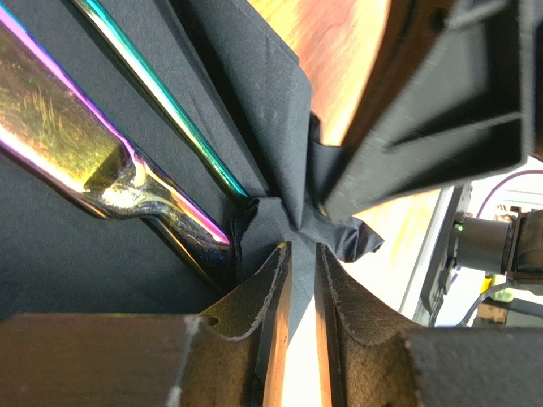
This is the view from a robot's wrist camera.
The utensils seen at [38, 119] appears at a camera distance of 81 millimetres.
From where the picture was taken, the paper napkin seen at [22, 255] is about 83 millimetres away.
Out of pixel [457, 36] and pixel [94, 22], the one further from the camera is pixel [457, 36].
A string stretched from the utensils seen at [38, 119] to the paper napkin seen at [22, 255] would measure 29 millimetres.
